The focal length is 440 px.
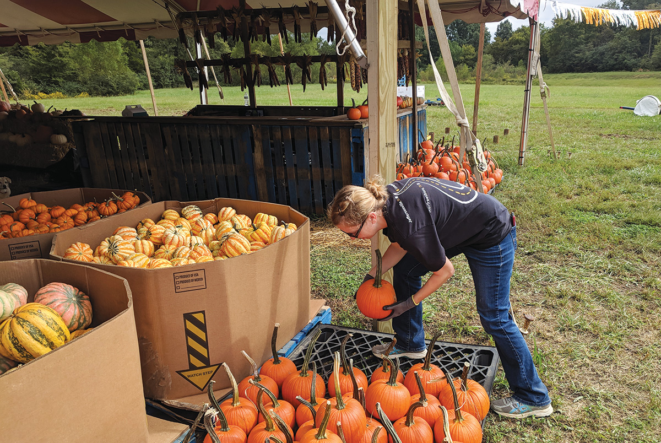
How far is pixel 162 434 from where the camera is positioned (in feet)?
6.74

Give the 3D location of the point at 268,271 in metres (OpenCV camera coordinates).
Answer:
(-0.35, 0.29, 2.50)

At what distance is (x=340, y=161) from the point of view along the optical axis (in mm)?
6191

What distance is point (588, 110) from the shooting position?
18672mm

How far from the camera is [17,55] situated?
1577 inches

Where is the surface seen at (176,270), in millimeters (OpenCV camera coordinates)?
(-755, 242, 2143)

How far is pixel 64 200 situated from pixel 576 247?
5.59 m

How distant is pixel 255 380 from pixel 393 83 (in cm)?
198

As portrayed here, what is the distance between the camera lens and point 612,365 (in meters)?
3.08

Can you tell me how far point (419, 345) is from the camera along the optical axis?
3.03 meters

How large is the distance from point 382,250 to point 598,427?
1.66m

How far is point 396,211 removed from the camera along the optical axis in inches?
90.7

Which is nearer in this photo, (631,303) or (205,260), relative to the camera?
(205,260)

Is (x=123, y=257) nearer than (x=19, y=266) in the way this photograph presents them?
No

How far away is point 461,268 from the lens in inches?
189

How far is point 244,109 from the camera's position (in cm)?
911

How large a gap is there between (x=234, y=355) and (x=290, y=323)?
504mm

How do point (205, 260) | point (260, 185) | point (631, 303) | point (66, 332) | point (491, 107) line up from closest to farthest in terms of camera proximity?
point (66, 332) < point (205, 260) < point (631, 303) < point (260, 185) < point (491, 107)

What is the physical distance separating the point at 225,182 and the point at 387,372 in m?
5.15

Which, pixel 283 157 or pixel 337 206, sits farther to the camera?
pixel 283 157

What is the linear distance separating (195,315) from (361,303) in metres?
1.02

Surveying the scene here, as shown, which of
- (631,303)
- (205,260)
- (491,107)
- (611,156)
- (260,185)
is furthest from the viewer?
(491,107)

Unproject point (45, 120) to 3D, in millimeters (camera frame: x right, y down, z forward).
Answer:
(-5312, -1887, 8156)
